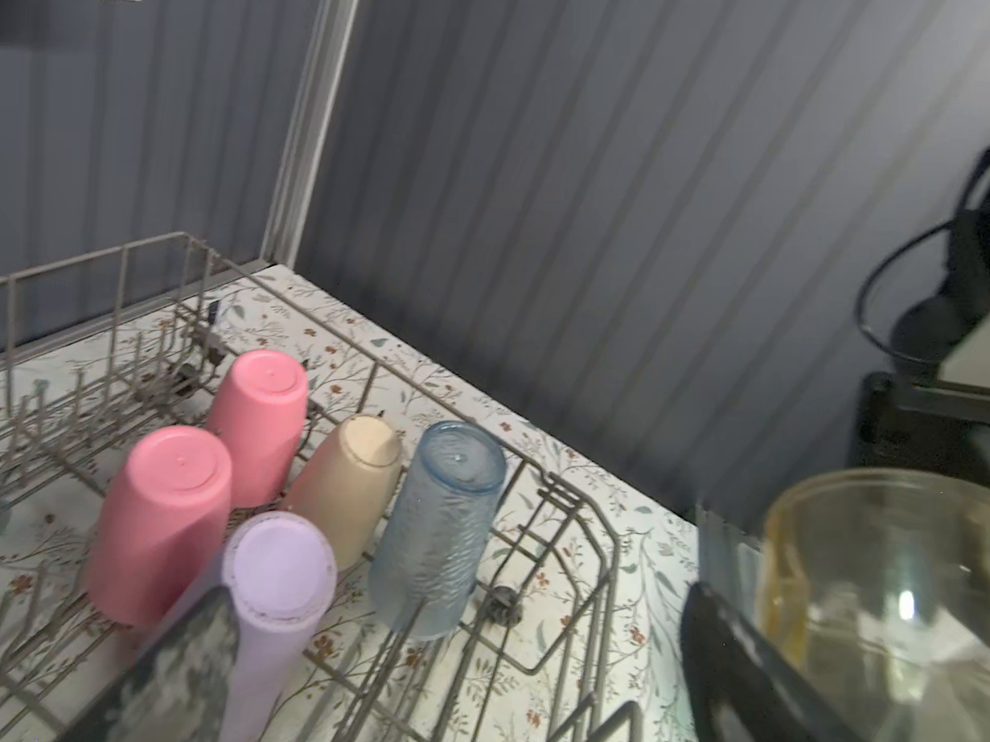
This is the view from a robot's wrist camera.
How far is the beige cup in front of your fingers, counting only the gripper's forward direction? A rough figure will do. 233 millimetres
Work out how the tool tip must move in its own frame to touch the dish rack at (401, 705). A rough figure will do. left: 39 millimetres, then down: 343 millimetres, then forward: 176 millimetres
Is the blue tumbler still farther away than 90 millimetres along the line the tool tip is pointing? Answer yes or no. yes
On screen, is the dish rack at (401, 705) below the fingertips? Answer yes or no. yes
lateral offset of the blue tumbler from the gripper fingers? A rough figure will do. left: 18 millimetres
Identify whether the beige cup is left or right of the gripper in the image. left
